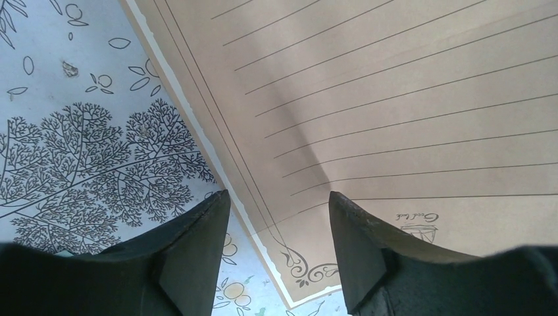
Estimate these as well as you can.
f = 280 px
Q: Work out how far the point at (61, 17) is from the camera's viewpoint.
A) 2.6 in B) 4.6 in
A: B) 4.6 in
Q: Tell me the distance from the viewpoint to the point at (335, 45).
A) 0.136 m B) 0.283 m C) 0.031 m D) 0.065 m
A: A) 0.136 m
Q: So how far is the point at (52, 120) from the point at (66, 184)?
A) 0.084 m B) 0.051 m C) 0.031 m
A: C) 0.031 m
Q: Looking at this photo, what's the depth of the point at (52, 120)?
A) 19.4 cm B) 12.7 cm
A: B) 12.7 cm
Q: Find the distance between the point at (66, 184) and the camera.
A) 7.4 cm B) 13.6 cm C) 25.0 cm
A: B) 13.6 cm
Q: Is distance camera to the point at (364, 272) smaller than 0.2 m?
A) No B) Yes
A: B) Yes
